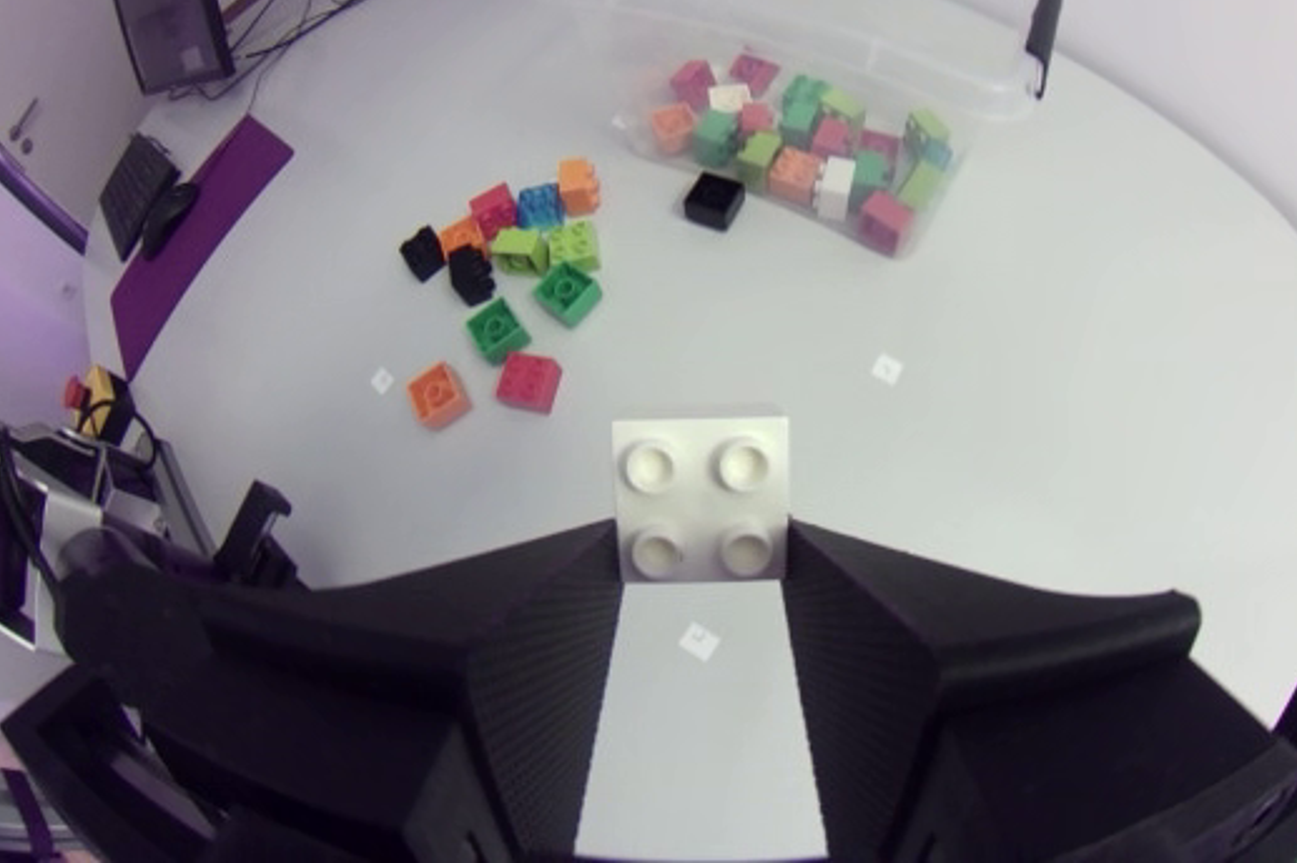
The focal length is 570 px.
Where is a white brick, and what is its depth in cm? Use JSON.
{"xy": [708, 475], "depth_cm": 9.6}
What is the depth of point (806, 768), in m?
0.257
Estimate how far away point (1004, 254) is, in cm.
36.4
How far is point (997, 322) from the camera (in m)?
0.345
